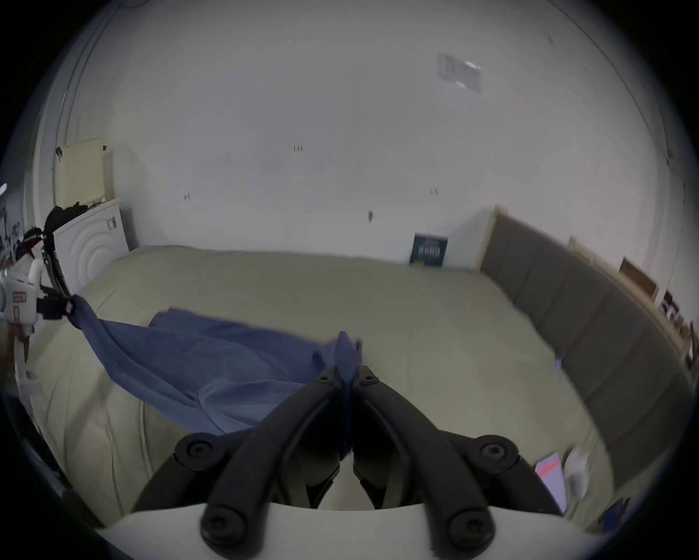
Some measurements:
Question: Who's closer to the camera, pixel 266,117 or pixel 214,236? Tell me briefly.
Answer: Looking at pixel 266,117 and pixel 214,236, what sits nearer the lens is pixel 266,117.

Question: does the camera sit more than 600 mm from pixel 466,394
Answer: no

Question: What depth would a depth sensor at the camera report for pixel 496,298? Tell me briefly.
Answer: Along the camera's viewing axis, pixel 496,298 is 653 mm out.

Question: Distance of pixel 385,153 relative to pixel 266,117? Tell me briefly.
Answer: From pixel 266,117 to pixel 385,153 it is 555 mm.

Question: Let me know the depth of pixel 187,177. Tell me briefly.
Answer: Looking through the camera, pixel 187,177 is about 793 mm away.

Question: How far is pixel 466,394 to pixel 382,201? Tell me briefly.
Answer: The distance from pixel 466,394 to pixel 382,201 is 795 mm.

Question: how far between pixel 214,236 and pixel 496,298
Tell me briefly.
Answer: The estimated distance from pixel 496,298 to pixel 214,236 is 1359 mm.

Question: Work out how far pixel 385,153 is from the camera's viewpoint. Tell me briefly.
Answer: Along the camera's viewing axis, pixel 385,153 is 763 mm out.

